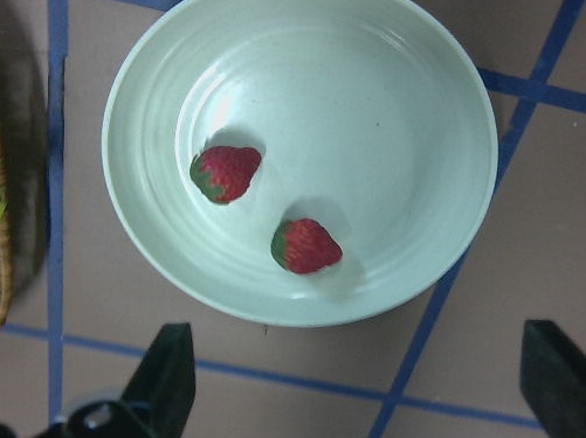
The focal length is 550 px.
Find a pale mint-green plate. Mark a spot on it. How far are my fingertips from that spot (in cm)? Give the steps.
Where the fingertips would meet: pixel (356, 332), depth: about 15.9 cm
Pale mint-green plate: pixel (316, 68), depth: about 26.9 cm
Forward = object depth - fingertip depth = 26.9 - 15.9 = 11.0 cm
Right of the fingertips: about -1.2 cm
Down from the fingertips: about -10.4 cm
Total distance = sqrt(forward^2 + right^2 + down^2) = sqrt(11.0^2 + (-1.2)^2 + (-10.4)^2) = 15.2 cm
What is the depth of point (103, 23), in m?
0.266
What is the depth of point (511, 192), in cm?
30.7
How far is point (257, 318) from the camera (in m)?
0.320
